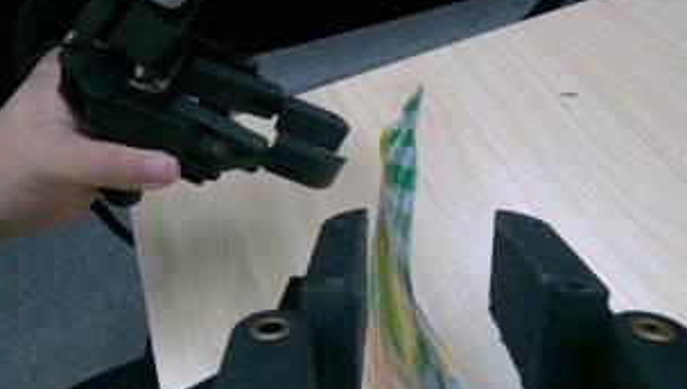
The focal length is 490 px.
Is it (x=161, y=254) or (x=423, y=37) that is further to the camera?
(x=423, y=37)

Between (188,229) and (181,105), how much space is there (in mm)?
158

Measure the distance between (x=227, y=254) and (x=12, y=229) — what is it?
132 mm

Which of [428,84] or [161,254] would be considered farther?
[428,84]

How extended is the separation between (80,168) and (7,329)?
1.042 metres

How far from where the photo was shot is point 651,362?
0.058 metres

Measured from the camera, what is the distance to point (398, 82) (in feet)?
1.488

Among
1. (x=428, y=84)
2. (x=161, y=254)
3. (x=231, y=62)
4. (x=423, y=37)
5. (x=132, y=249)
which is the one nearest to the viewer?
(x=231, y=62)

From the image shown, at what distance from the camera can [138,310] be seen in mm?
1043

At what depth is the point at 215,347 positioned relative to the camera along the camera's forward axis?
325 millimetres

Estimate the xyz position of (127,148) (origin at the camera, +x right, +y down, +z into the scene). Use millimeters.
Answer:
(-99, -21, 239)

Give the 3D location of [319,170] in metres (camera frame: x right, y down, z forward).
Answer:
(-0.012, -0.012, 0.264)

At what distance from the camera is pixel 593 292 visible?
69 millimetres

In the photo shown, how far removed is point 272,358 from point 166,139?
196 millimetres

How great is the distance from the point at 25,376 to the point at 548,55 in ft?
3.582

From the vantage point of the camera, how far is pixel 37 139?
0.237 metres

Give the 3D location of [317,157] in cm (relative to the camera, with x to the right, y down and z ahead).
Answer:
(-1.3, -1.9, 25.9)

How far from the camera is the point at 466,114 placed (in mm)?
419

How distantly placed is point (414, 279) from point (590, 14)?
34.3 cm

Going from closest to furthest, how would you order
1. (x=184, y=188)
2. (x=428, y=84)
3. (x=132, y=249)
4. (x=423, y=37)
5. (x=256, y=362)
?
1. (x=256, y=362)
2. (x=184, y=188)
3. (x=428, y=84)
4. (x=132, y=249)
5. (x=423, y=37)

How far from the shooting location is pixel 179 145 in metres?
0.240

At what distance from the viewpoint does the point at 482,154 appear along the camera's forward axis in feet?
1.283

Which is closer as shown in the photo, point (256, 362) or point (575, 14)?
point (256, 362)
